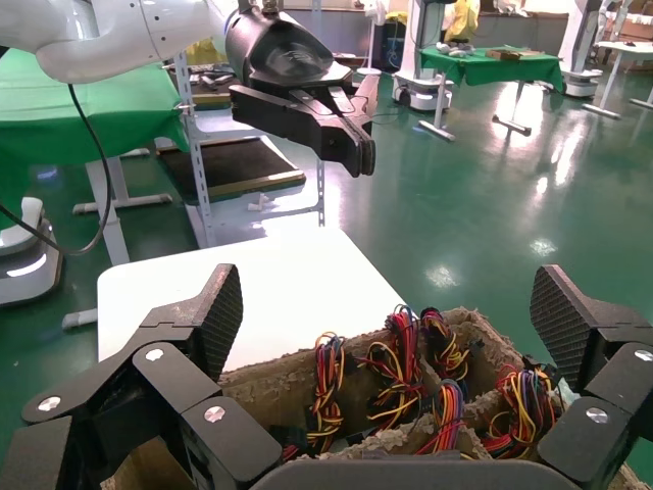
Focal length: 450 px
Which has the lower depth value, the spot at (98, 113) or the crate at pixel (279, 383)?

the crate at pixel (279, 383)

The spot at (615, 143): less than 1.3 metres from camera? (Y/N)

N

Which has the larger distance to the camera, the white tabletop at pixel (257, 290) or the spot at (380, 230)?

the spot at (380, 230)

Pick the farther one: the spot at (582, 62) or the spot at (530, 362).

the spot at (582, 62)

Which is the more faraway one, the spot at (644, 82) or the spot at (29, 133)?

the spot at (644, 82)

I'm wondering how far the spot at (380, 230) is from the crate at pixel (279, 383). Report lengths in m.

1.81 metres

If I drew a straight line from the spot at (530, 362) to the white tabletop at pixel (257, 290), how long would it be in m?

0.61 metres

